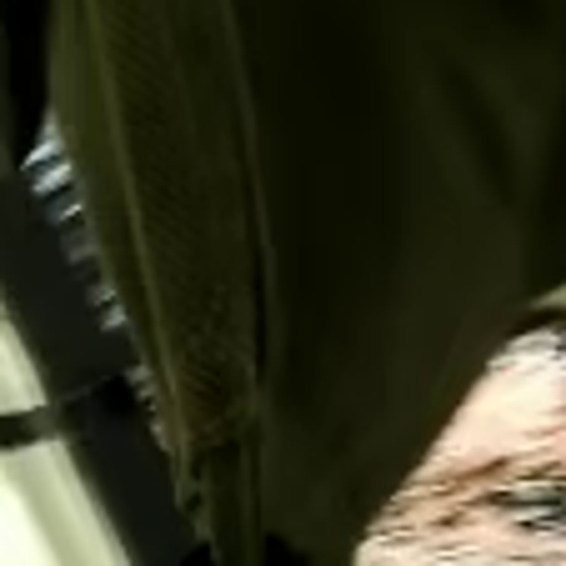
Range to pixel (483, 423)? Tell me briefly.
Relative to the camera, pixel (483, 423) sits at a depth of 44.0cm.
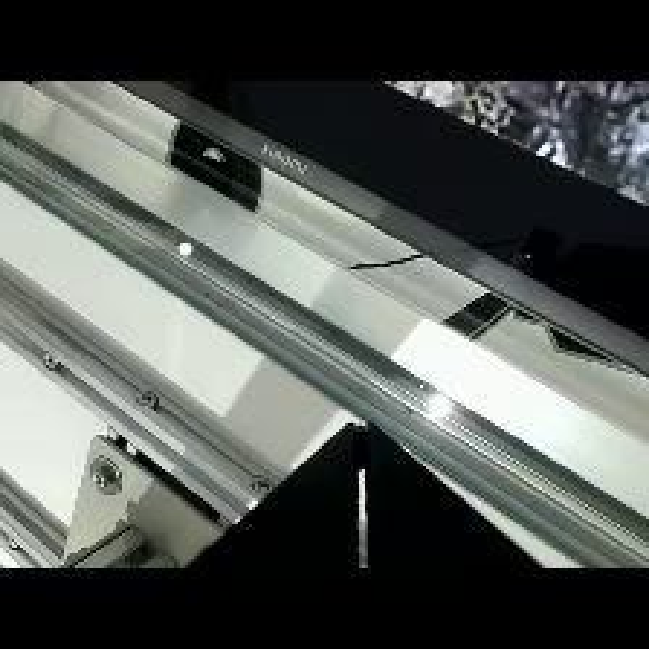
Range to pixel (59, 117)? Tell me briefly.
Relative to the camera, pixel (59, 117) sits at a depth of 32.1cm.
